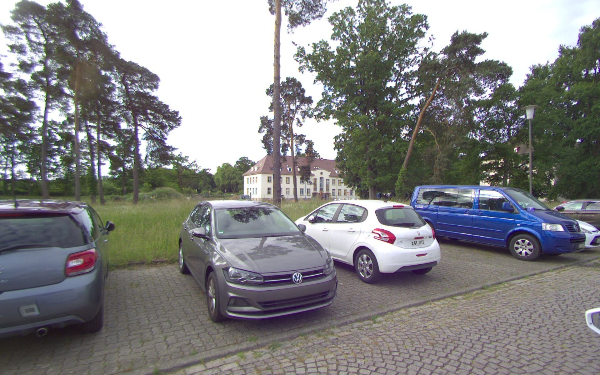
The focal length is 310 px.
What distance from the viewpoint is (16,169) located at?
77.7 metres

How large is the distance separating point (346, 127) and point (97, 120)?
3227 centimetres

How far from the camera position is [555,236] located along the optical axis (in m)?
7.71

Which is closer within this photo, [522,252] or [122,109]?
[522,252]

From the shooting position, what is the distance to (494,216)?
28.7ft

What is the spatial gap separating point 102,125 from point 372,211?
156 ft

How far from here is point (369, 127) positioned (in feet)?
154

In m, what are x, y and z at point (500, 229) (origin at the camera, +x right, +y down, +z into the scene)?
(5.53, 1.06, 8.58)

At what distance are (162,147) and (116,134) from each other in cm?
664

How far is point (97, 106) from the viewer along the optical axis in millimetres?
37401

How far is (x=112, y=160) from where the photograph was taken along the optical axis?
151ft

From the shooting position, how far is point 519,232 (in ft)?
27.0

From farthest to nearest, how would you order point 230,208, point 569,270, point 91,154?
point 91,154, point 569,270, point 230,208

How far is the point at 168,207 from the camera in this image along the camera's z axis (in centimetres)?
1096

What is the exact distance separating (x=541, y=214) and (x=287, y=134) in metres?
49.7

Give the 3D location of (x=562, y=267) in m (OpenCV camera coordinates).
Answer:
(6.13, 1.76, 7.26)

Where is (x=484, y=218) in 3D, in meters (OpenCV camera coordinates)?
(5.30, 0.82, 8.94)

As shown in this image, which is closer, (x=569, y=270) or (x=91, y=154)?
(x=569, y=270)

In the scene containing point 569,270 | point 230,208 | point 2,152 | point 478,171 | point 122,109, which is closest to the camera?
point 230,208

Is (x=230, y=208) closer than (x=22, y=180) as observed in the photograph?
Yes

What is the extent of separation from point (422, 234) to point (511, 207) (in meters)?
4.37

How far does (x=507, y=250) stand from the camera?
9.05 meters

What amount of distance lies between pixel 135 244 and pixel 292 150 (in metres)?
46.3
